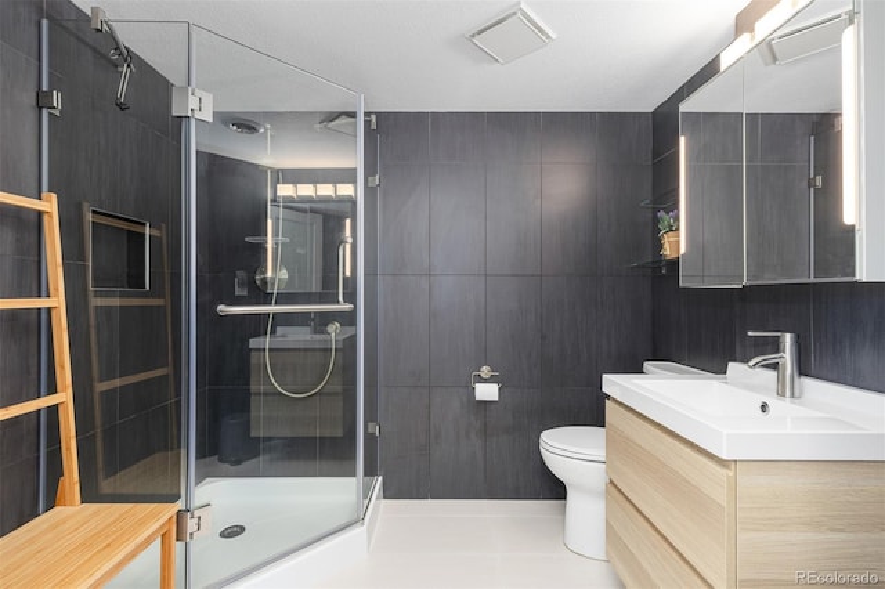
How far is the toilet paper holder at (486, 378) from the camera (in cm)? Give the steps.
Opposite edges: (470, 376), (499, 376)
Physical size: about 16.7 cm
Apparent size = 499 - 470 = 29 px
Focal length: about 480 px
Distance from the camera = focal length * physical size / apparent size = 480 * 16.7 / 29 = 276.4 cm
